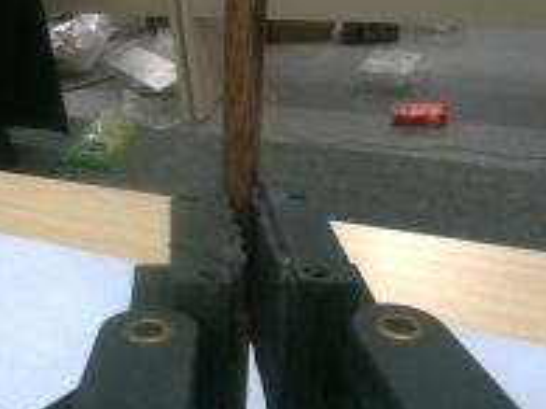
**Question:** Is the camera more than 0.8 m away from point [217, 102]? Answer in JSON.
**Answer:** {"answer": true}

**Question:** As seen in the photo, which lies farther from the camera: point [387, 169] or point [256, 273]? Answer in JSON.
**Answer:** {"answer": "point [387, 169]"}

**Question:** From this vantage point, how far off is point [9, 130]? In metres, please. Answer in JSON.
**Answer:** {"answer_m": 1.57}

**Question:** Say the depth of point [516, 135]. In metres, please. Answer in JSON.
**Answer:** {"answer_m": 1.71}

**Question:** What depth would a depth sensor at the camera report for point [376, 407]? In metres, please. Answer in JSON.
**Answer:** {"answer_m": 0.06}

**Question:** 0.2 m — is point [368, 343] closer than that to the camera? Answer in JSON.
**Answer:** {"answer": true}

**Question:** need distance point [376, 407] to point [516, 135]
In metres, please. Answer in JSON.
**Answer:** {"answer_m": 1.77}

